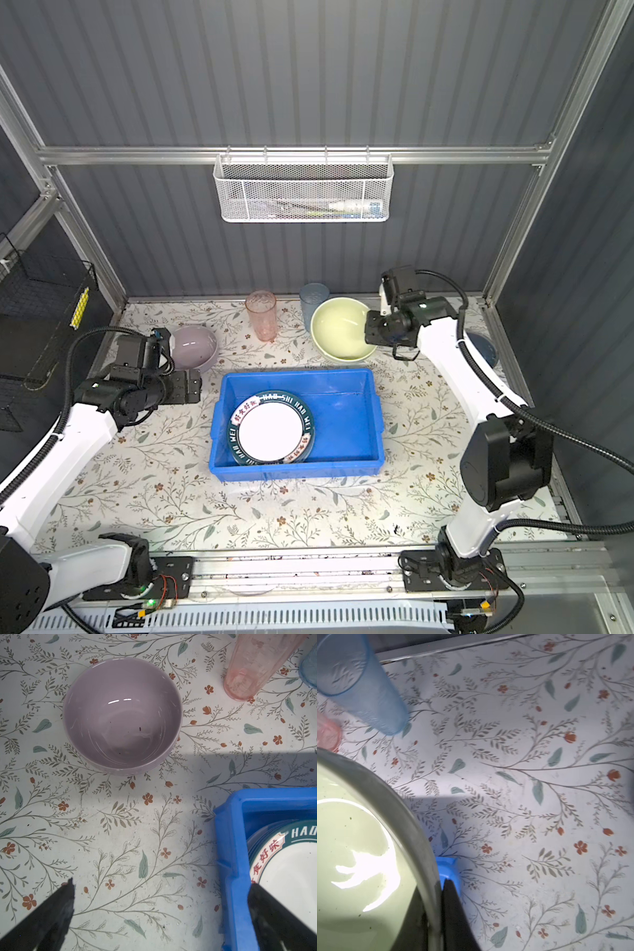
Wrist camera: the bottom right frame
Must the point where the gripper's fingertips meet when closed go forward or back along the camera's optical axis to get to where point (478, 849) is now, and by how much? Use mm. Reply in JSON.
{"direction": "forward", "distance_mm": 200}

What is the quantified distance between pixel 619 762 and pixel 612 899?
17.4 cm

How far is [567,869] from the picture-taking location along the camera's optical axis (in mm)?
289

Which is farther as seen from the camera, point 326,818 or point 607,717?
point 607,717

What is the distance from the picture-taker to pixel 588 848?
0.29m

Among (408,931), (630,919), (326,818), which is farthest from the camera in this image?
(630,919)

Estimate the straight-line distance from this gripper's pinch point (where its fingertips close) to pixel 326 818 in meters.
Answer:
0.08

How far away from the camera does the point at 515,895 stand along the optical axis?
0.938ft

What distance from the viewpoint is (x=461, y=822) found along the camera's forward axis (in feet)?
0.97

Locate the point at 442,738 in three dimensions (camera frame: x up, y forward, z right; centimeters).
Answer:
(8.9, 30.9, -6.0)

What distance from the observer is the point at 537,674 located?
314 millimetres

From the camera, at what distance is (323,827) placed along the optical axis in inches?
3.89

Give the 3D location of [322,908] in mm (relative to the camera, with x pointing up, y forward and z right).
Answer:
(-78, 107, -108)

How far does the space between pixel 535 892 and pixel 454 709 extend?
30.1 centimetres

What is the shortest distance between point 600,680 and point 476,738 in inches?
7.72

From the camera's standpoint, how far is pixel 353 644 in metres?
0.20

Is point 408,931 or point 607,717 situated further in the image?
point 607,717

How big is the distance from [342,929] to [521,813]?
0.25 meters

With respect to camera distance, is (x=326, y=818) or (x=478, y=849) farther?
(x=478, y=849)

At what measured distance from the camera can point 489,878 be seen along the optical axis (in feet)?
0.95

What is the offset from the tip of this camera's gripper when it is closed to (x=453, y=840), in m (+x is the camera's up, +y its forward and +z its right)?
(-0.025, 0.201, -0.017)

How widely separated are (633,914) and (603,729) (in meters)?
0.23

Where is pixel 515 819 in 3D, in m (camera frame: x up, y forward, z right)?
(-0.039, 0.296, 0.057)

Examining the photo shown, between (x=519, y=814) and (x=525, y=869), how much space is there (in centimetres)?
7.5

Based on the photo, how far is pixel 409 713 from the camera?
314 mm

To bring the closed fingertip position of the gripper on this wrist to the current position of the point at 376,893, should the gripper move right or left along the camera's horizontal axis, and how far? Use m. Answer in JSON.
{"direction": "left", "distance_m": 0.047}

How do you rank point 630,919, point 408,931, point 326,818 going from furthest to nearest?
point 630,919, point 326,818, point 408,931
